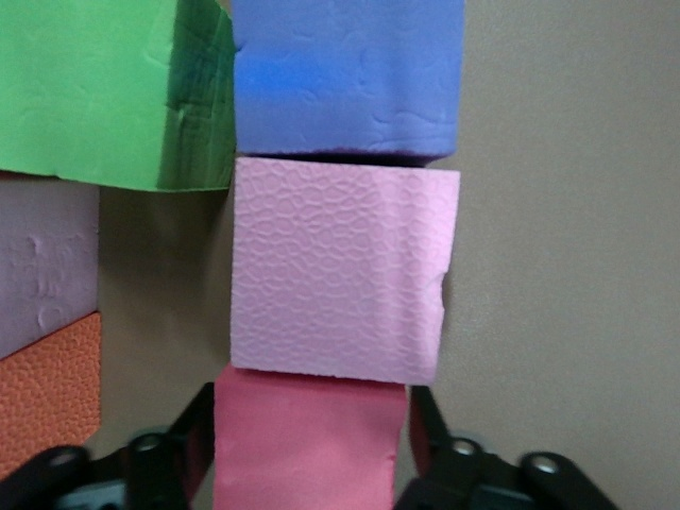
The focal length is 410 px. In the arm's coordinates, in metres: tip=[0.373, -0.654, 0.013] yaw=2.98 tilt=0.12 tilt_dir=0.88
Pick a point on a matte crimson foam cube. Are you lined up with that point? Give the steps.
Matte crimson foam cube: pixel (308, 452)
Spot straight below the gripper: (317, 415)
Gap right in the image ≈ 0.002 m
Gap up in the image ≈ 0.012 m (as if seen from straight overhead; perspective puts the point's pixel below the landing spot)
Image right, in the arm's axes = (cos(yaw), sin(yaw)) = (cos(2.98), sin(2.98)) = (-0.987, 0.161)
Image up, in the arm's axes = (-sin(yaw), cos(yaw)) = (-0.161, -0.987)
Move = gap right × image right + gap up × image up = 0.002 × (-0.987, 0.161) + 0.012 × (-0.161, -0.987) = (-0.004, -0.012) m
New position = tip + move = (0.373, -0.654) + (-0.004, -0.012) = (0.369, -0.666) m
Distance to move = √((-0.004)² + (-0.012)²) = 0.013 m
Lined up (within 0.02 m)? 0.013 < 0.02, so yes
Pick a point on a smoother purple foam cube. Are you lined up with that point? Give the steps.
Smoother purple foam cube: pixel (345, 75)
Spot straight below the gripper: (317, 415)
Gap right in the image ≈ 0.015 m
Gap up in the image ≈ 0.118 m
Image right, in the arm's axes = (cos(yaw), sin(yaw)) = (cos(2.98), sin(2.98)) = (-0.987, 0.161)
Image up, in the arm's axes = (-sin(yaw), cos(yaw)) = (-0.161, -0.987)
Move = gap right × image right + gap up × image up = 0.015 × (-0.987, 0.161) + 0.118 × (-0.161, -0.987) = (-0.034, -0.114) m
New position = tip + move = (0.373, -0.654) + (-0.034, -0.114) = (0.339, -0.768) m
Distance to move = √((-0.034)² + (-0.114)²) = 0.119 m
Lined up (within 0.02 m)? 0.119 ≥ 0.02, so no
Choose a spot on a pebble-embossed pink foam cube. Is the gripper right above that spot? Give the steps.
Pebble-embossed pink foam cube: pixel (338, 267)
Spot straight below the gripper: (317, 415)
Gap right in the image ≈ 0.013 m
Gap up in the image ≈ 0.069 m
Image right, in the arm's axes = (cos(yaw), sin(yaw)) = (cos(2.98), sin(2.98)) = (-0.987, 0.161)
Image up, in the arm's axes = (-sin(yaw), cos(yaw)) = (-0.161, -0.987)
Move = gap right × image right + gap up × image up = 0.013 × (-0.987, 0.161) + 0.069 × (-0.161, -0.987) = (-0.024, -0.066) m
New position = tip + move = (0.373, -0.654) + (-0.024, -0.066) = (0.349, -0.720) m
Distance to move = √((-0.024)² + (-0.066)²) = 0.070 m
Lined up (within 0.02 m)? 0.070 ≥ 0.02, so no
